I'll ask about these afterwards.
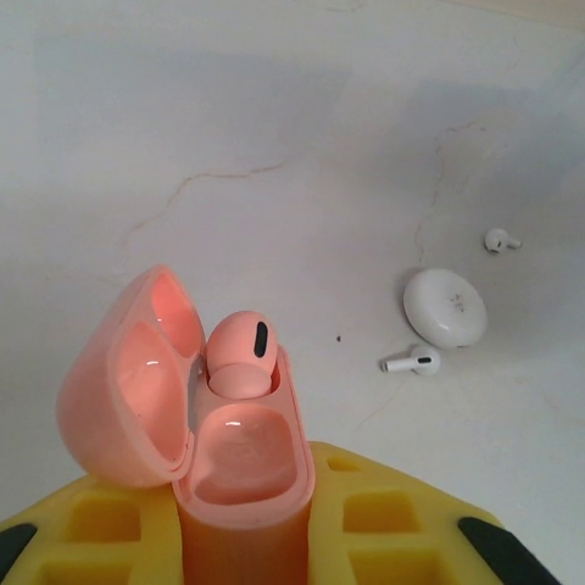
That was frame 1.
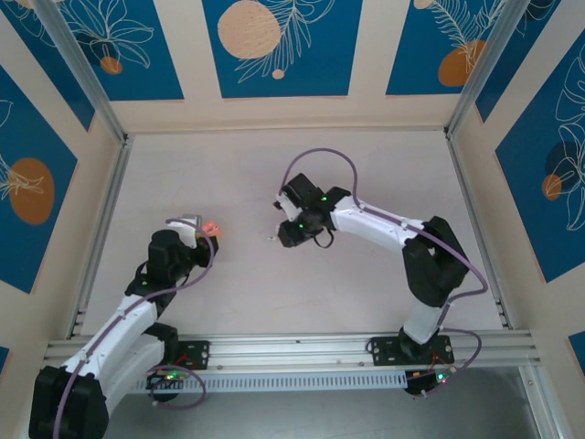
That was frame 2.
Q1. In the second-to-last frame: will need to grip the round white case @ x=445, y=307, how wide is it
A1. 0.050 m

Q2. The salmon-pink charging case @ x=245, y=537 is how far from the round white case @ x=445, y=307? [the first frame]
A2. 0.230 m

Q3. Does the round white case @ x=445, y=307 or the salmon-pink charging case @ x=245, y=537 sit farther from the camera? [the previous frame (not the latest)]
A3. the round white case

